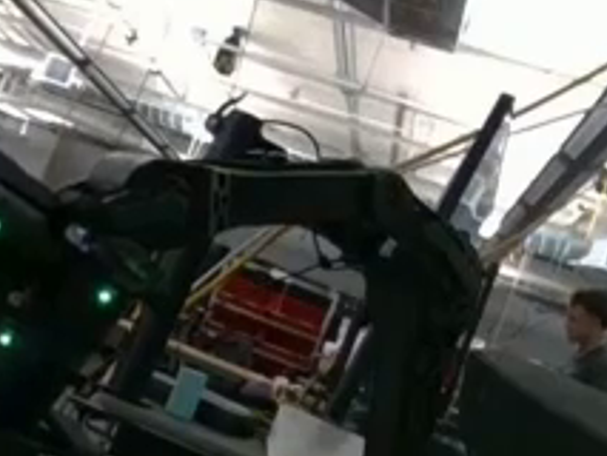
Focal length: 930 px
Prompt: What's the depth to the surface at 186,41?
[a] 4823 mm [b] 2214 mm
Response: [a]

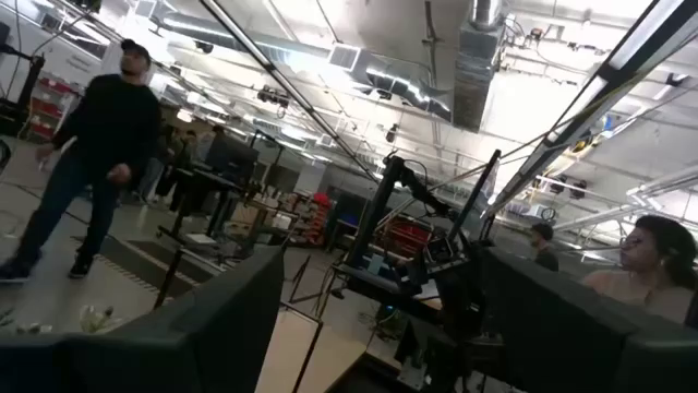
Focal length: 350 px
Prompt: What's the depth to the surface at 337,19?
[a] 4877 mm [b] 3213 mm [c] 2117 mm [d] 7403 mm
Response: [b]

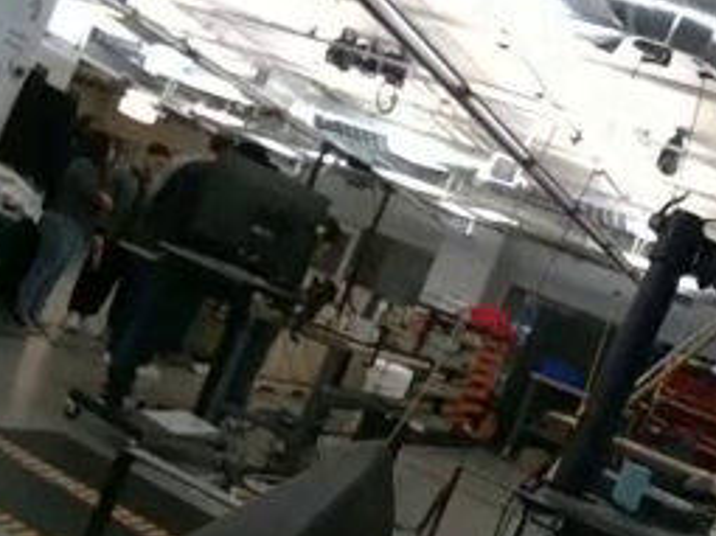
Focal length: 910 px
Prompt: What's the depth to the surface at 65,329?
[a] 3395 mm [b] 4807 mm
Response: [b]

